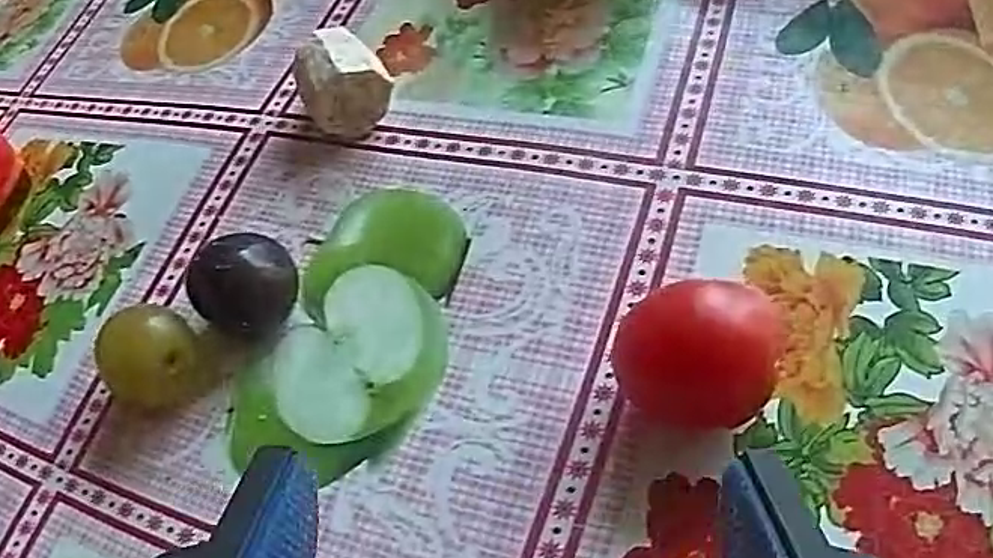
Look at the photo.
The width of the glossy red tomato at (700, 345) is 3.3 centimeters.
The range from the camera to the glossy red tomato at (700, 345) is 17.1 centimeters.
